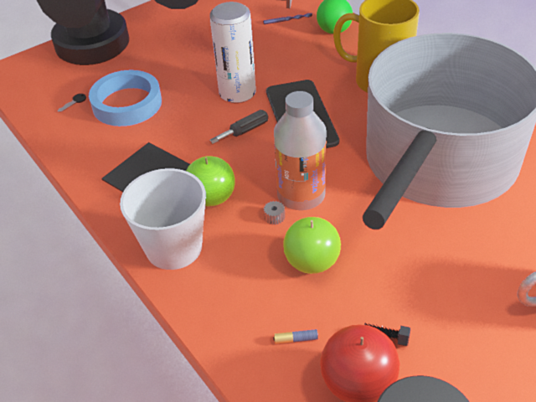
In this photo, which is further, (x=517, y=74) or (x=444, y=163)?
(x=517, y=74)

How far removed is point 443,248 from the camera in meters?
0.80

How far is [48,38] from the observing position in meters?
2.40

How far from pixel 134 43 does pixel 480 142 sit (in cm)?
59.7

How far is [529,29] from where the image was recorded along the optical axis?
90.42 inches

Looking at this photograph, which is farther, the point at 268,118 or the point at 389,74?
the point at 268,118

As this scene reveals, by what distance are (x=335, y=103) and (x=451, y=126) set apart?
16.3 cm

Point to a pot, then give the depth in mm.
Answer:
[451,102], 960 mm

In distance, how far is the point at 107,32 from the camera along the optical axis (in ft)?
3.54

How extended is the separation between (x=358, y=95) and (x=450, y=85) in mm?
128

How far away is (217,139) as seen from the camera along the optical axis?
0.93m

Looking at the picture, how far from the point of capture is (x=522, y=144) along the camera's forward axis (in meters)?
0.80

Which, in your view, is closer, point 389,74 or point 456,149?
point 456,149

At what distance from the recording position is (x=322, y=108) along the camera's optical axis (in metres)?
0.97

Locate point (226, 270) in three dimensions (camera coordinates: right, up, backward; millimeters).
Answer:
(-46, -77, -788)

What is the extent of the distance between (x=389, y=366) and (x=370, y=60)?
1.556ft

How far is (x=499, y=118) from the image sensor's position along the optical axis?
925 mm

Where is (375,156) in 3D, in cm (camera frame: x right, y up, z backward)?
(13.2, 5.5, -86.1)
